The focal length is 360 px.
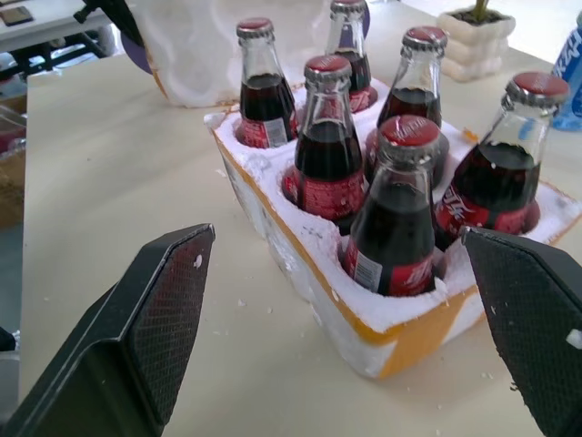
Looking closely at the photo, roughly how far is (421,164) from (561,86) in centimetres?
9.2

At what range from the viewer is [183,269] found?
0.079m

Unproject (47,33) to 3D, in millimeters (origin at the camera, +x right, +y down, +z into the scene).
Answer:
(-680, -527, 1005)

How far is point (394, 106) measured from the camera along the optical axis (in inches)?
10.22

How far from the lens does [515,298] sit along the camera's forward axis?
7.8 cm

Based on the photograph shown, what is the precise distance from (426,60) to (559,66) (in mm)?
315

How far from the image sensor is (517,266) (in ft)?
0.253

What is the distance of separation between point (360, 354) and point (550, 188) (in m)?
0.165

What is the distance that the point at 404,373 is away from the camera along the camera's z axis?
262 millimetres

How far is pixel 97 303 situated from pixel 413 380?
0.833ft

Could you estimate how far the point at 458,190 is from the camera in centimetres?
22.3

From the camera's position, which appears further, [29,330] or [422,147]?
[29,330]

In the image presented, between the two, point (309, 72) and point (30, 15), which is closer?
point (309, 72)

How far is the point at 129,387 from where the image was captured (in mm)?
62

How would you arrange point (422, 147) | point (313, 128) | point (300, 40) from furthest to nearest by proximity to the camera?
point (300, 40)
point (313, 128)
point (422, 147)

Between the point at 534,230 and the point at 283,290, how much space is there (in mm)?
195

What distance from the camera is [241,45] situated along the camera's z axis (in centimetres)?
26.8

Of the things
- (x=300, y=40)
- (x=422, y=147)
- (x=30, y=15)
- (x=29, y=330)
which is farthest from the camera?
(x=30, y=15)

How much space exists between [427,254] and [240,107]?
195 mm

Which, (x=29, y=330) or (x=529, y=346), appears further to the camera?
(x=29, y=330)

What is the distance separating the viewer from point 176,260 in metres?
0.076

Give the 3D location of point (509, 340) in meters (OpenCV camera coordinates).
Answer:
(0.050, 0.027, 0.080)

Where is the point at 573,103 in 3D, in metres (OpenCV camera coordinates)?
(0.358, -0.144, 0.442)
